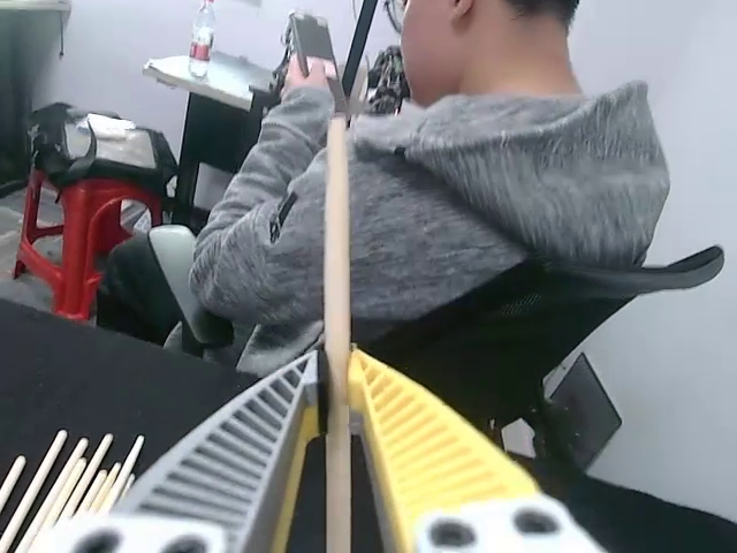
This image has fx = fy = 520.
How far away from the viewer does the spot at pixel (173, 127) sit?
The camera is 189.5 cm from the spot at pixel (173, 127).
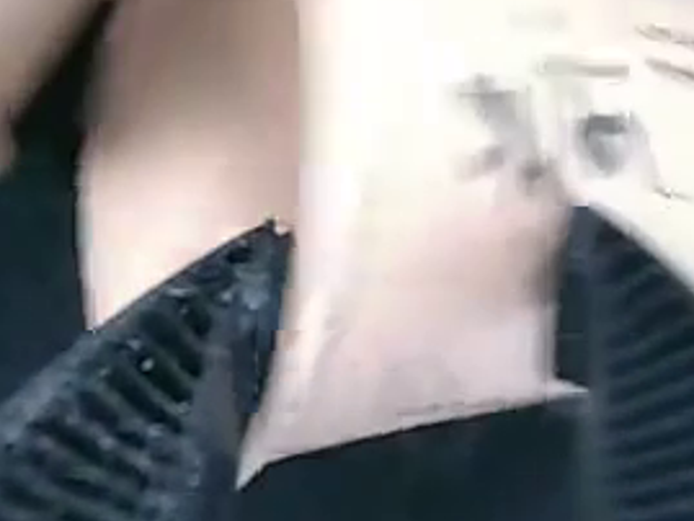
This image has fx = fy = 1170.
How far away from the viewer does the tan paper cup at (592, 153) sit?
The camera is 13.9 cm from the tan paper cup at (592, 153).
